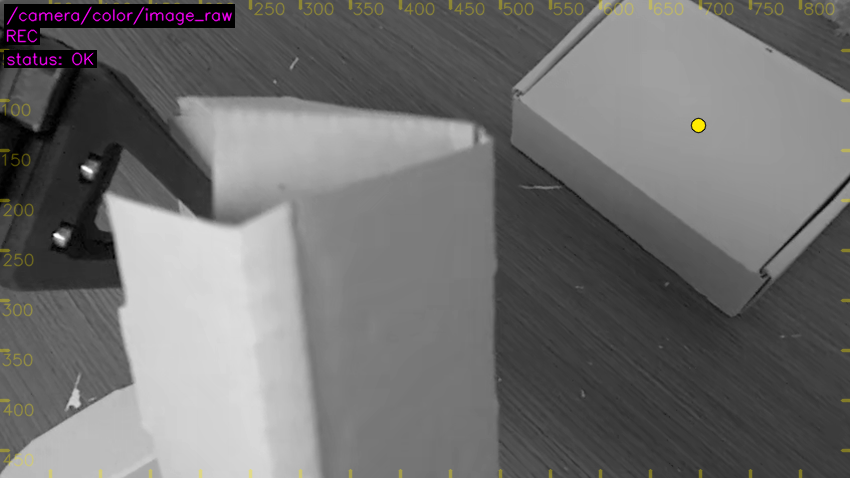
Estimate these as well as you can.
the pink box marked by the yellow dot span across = 15.6 centimetres
